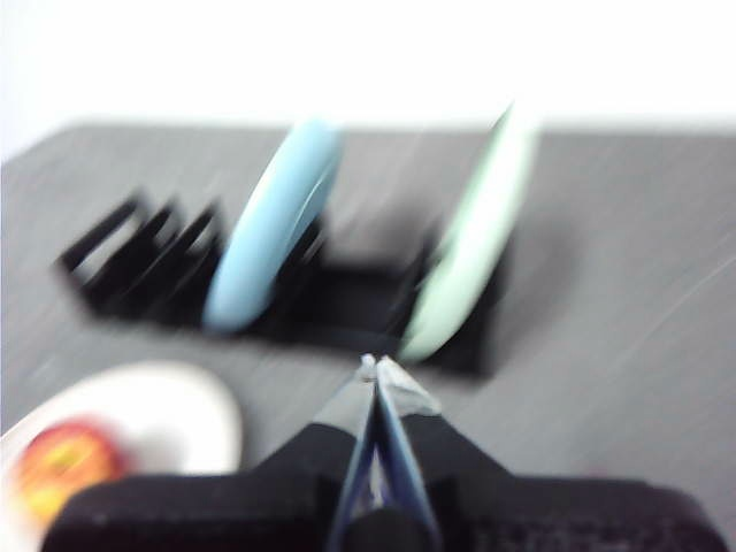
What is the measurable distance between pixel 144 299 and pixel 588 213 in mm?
463

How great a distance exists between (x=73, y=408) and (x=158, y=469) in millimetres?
103

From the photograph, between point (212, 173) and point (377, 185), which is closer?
point (377, 185)

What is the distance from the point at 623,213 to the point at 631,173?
8.3 cm

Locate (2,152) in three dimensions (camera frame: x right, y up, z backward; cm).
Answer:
(-63.7, 20.8, -88.3)

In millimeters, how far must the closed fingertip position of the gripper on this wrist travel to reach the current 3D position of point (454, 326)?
215

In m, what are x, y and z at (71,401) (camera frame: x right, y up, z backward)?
(-0.253, -0.106, -0.433)

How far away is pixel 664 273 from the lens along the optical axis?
18.66 inches

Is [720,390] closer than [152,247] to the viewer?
Yes

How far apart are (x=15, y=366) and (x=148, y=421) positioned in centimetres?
17.9

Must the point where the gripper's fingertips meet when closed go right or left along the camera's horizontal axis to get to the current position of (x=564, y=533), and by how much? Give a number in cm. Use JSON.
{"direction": "right", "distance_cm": 1.9}

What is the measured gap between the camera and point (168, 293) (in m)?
0.488

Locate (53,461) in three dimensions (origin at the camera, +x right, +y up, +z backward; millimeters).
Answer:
(-202, -117, -325)

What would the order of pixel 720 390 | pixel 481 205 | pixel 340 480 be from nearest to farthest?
pixel 340 480 < pixel 481 205 < pixel 720 390

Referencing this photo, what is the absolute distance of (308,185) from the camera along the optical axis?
15.00 inches

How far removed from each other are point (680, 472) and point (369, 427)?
317mm

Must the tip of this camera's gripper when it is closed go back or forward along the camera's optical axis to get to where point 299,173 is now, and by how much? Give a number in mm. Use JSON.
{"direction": "forward", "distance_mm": 230}

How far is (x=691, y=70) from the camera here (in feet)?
2.105

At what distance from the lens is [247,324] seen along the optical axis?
450 mm

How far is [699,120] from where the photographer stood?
0.668m

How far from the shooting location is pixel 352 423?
9.6 centimetres

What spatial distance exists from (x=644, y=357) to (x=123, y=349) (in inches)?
17.89

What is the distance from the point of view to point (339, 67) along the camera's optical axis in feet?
2.544

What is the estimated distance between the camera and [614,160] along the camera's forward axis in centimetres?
62.5

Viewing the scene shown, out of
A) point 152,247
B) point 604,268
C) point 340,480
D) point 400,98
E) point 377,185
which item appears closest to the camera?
point 340,480

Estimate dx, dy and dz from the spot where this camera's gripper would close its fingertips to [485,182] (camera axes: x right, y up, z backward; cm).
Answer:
(6.3, 7.9, -16.5)
